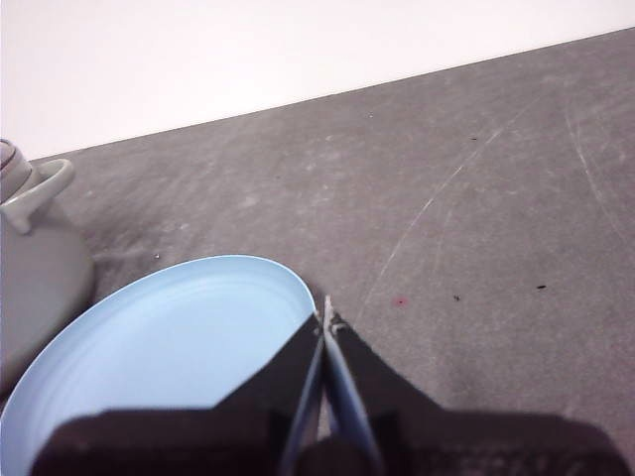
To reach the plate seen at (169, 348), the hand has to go left.
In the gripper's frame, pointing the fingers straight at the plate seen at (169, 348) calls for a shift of 111 millimeters left and 118 millimeters down.
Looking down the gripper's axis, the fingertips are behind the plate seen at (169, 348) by 155 millimeters.
